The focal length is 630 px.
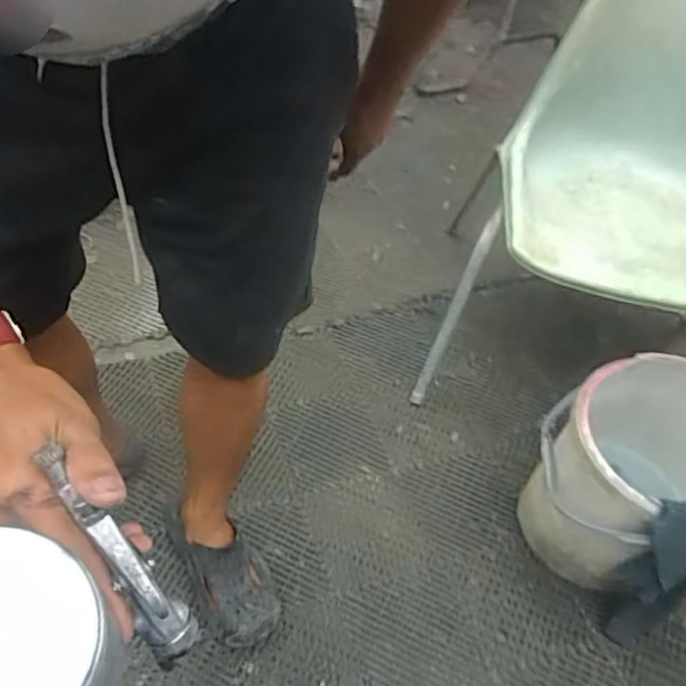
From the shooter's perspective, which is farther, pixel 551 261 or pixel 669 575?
pixel 551 261

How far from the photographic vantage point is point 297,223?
2.178 ft

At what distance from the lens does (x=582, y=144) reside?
1.365 metres

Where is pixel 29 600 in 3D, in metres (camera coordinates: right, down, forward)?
(-0.111, 0.091, 0.200)

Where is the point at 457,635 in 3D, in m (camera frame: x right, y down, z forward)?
(0.188, 0.486, 1.008)

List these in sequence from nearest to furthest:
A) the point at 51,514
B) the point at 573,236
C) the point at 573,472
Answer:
the point at 51,514, the point at 573,472, the point at 573,236

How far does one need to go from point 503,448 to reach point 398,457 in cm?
21.2

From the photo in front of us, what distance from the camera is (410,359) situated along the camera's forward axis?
140.7cm

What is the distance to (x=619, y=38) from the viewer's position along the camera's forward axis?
131.2cm

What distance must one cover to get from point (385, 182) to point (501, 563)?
103.4 centimetres

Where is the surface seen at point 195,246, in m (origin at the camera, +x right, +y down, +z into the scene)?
(-0.153, -0.093, 0.659)

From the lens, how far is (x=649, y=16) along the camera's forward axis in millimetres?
1307

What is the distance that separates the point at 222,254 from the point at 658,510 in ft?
2.165

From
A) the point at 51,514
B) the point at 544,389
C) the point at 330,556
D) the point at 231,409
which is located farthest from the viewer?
the point at 544,389

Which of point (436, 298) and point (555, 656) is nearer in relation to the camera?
point (555, 656)

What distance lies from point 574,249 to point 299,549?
2.258 feet

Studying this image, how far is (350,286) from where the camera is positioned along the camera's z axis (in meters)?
1.519

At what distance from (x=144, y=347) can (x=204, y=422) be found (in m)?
0.546

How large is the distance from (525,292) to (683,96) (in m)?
0.449

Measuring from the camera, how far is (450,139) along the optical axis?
2.122 meters

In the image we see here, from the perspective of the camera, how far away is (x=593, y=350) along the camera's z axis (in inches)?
57.84

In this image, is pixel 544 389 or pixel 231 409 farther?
pixel 544 389

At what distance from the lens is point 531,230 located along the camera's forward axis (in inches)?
45.34
